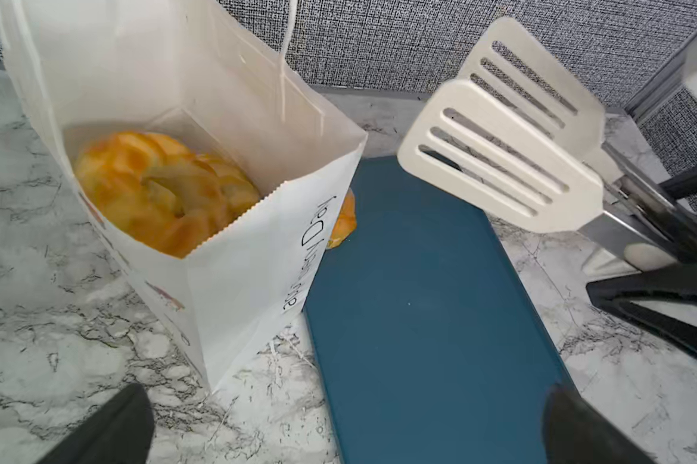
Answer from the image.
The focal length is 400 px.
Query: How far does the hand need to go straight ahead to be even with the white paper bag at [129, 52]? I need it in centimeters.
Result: 25.5 cm
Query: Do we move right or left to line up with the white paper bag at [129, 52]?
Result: left
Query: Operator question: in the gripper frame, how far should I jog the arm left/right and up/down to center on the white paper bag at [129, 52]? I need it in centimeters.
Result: left: 16.0 cm / up: 3.2 cm
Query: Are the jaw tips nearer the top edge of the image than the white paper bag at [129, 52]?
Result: no
